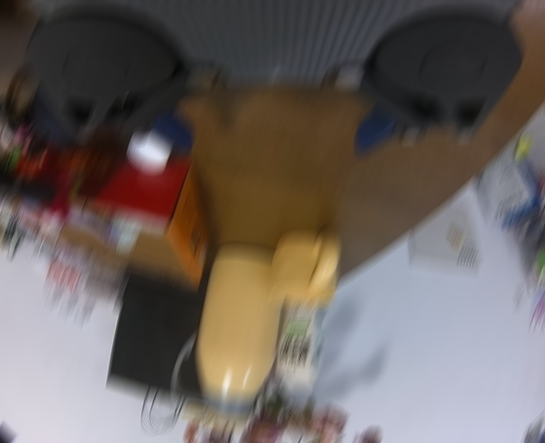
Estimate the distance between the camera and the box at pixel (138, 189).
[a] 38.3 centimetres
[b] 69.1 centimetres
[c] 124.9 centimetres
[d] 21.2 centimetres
[d]
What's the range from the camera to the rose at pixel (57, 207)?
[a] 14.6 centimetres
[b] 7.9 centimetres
[a]
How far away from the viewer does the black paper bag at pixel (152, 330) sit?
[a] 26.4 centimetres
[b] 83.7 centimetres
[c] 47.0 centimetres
[c]
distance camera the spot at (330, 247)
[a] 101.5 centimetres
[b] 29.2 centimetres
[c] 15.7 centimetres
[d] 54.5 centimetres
[b]
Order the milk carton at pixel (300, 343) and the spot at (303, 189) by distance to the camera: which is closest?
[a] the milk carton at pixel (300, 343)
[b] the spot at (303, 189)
[b]
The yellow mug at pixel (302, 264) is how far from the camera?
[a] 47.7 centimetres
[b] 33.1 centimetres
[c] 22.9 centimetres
[b]
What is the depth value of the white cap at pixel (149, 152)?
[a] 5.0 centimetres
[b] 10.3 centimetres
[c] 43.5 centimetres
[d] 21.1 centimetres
[d]
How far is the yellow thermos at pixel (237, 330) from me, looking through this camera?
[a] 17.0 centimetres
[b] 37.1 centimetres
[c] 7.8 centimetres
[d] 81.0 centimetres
[b]
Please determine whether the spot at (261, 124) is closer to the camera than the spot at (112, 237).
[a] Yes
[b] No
[a]
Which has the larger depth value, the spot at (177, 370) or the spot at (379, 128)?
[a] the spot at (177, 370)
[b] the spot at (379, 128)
[a]
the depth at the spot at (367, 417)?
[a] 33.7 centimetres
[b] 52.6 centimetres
[b]
